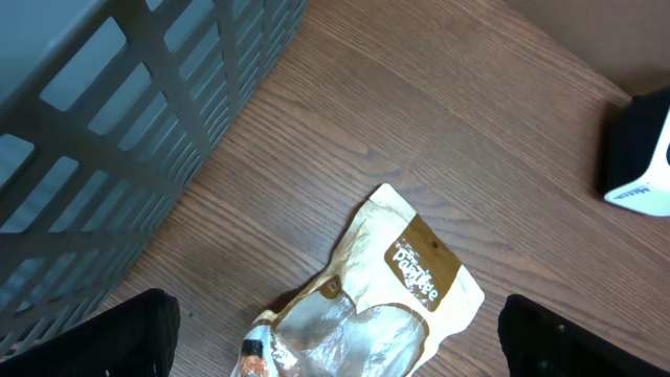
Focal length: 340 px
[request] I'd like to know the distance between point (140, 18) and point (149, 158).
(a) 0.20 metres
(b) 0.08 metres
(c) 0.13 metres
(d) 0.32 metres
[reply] b
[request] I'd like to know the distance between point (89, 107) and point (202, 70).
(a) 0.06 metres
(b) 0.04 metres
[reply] a
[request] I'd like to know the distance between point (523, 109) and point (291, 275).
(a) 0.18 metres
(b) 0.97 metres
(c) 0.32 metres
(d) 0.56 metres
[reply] c
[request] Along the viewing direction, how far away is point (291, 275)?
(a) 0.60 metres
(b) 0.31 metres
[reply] b
